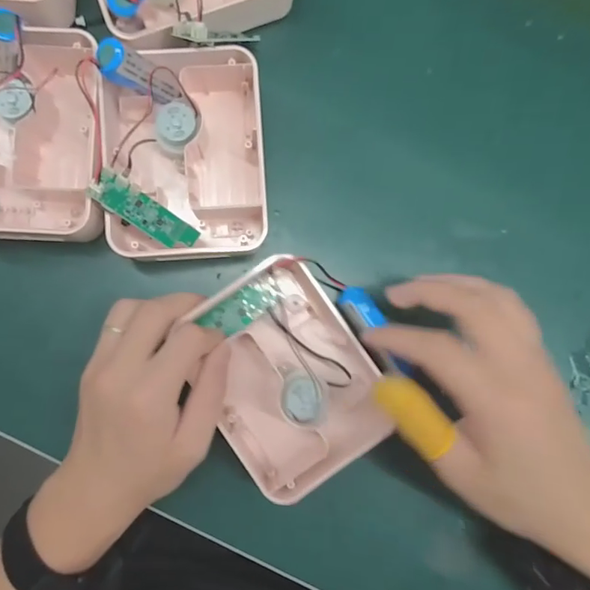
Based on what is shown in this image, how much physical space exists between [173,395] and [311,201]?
17.7 centimetres

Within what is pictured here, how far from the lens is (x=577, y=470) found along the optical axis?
27.0 cm

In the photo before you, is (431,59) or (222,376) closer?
(222,376)

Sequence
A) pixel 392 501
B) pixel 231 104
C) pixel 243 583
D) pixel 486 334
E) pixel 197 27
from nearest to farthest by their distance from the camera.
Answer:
pixel 486 334, pixel 197 27, pixel 231 104, pixel 392 501, pixel 243 583

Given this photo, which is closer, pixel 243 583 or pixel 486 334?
pixel 486 334

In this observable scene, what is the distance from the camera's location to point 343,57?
0.37 metres

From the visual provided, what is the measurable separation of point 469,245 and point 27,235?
0.30m

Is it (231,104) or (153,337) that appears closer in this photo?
(153,337)

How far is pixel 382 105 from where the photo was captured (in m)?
0.37

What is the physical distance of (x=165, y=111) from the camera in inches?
12.22

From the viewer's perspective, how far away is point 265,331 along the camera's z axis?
33.2 centimetres

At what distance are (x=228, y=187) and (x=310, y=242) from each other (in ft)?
0.24

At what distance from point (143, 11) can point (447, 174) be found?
239mm

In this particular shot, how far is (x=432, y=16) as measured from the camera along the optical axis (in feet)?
1.21

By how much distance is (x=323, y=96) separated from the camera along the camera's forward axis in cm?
36.9

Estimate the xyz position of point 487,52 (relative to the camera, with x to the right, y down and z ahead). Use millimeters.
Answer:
(138, -175, 371)

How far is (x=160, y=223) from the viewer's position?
0.31 metres

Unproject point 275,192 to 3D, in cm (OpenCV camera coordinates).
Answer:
(-1.4, -7.5, 37.1)

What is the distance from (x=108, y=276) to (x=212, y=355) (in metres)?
0.11

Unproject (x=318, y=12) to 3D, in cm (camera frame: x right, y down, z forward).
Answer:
(1.7, -20.4, 36.5)

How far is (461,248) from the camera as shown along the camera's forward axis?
366 mm

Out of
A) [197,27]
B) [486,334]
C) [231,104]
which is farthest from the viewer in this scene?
[231,104]

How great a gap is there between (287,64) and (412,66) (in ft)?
0.30
